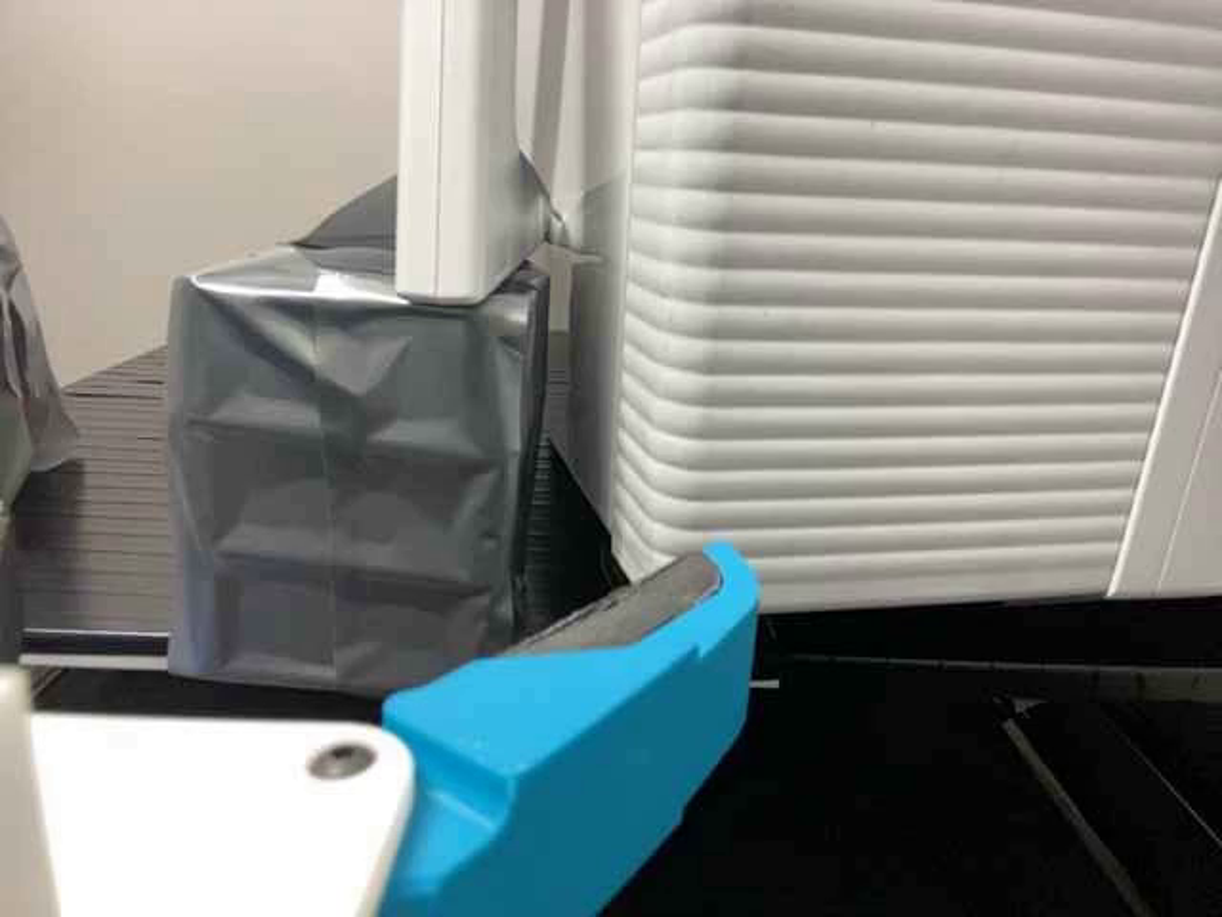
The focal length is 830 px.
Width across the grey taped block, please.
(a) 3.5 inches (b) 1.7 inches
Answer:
(a) 3.5 inches
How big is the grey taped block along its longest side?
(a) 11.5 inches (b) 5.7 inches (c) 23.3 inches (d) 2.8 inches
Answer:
(b) 5.7 inches
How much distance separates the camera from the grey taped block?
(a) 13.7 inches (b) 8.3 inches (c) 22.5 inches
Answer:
(b) 8.3 inches
